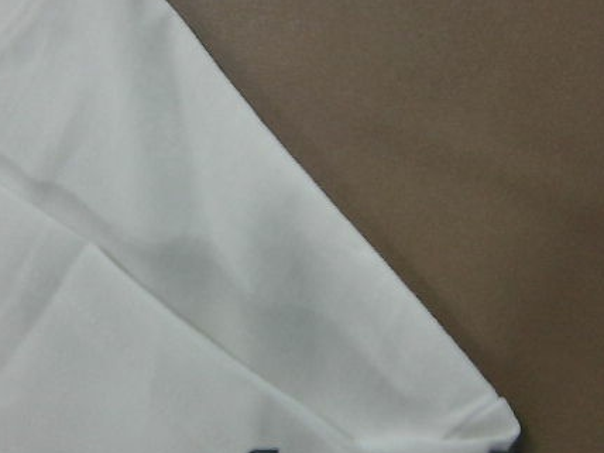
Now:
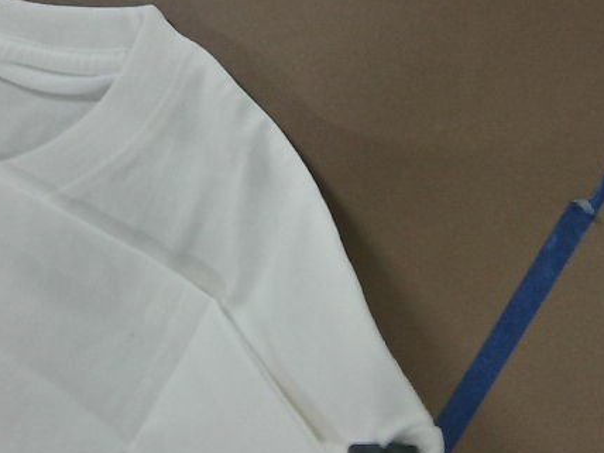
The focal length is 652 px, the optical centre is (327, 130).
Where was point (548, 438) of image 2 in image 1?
out of view
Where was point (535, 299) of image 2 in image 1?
out of view
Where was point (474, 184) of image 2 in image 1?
out of view
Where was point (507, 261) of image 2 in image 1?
out of view
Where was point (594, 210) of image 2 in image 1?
out of view
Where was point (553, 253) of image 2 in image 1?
out of view
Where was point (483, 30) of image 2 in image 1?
out of view
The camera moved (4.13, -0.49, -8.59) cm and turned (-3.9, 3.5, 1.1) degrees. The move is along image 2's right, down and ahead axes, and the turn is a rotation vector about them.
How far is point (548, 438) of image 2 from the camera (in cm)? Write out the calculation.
Match in image 1: out of view, so can't triangulate
Depth by eye ≈ 23.5 cm
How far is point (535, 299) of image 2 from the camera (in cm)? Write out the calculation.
Match in image 1: out of view, so can't triangulate
Depth by eye ≈ 24.0 cm
